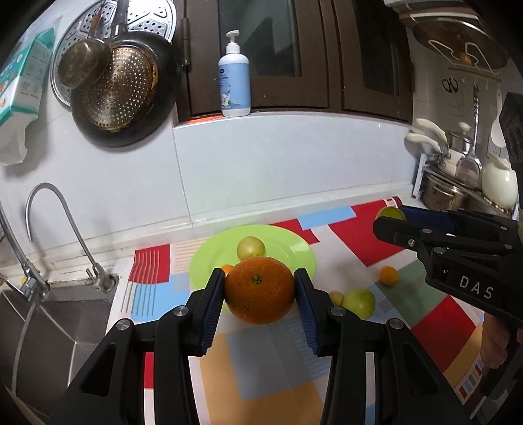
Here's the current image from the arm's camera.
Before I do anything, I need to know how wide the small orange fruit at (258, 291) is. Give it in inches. 1.5 in
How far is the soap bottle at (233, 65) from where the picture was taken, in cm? 28.4 cm
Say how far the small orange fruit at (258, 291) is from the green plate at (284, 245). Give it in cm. 29.5 cm
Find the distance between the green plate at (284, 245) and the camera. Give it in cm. 38.4 cm
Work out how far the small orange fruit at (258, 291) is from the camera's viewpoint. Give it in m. 0.094 m
